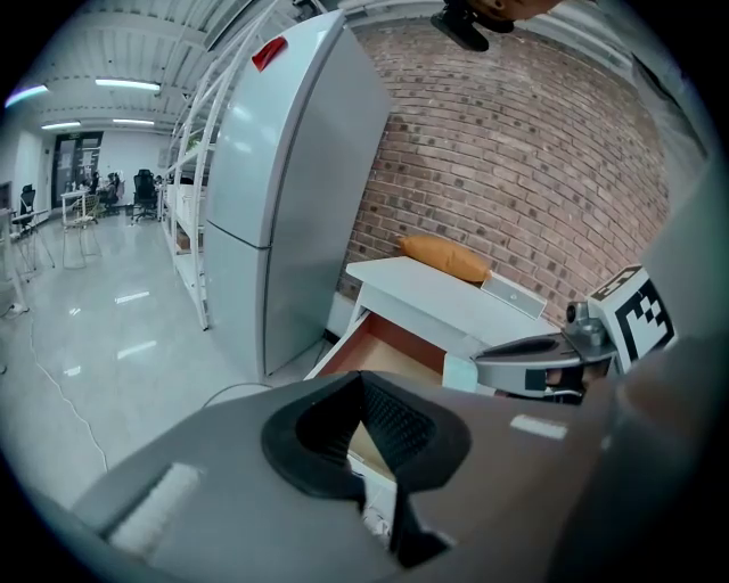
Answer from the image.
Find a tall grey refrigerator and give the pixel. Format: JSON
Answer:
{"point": [286, 195]}
